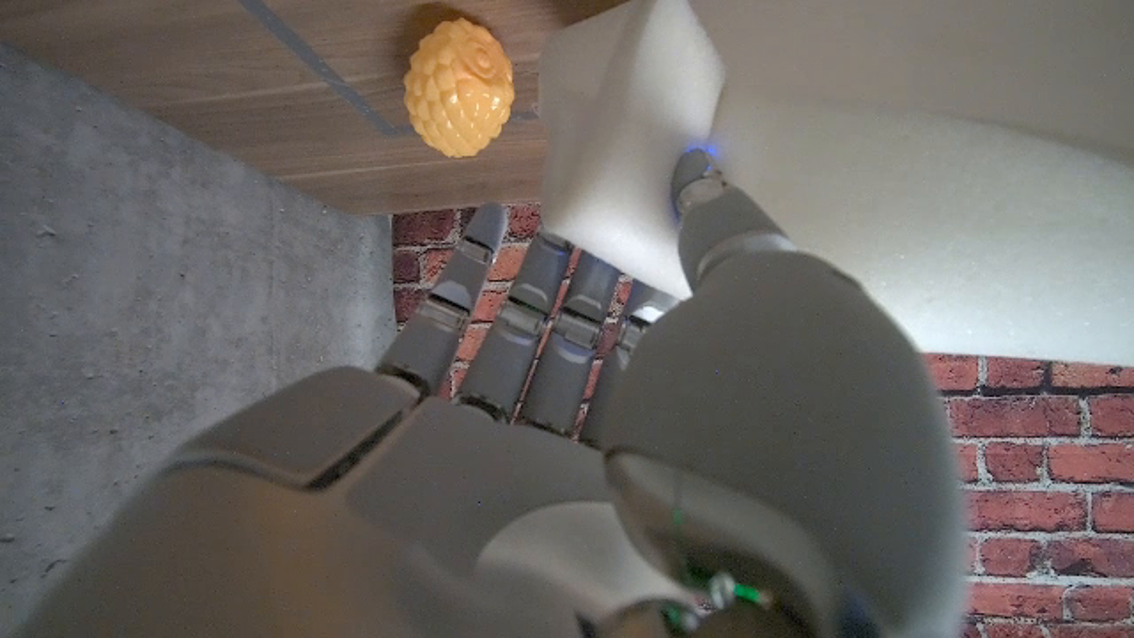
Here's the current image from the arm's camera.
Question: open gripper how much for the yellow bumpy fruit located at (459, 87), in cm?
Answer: 9.4 cm

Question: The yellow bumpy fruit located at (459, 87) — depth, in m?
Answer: Looks like 0.301 m.

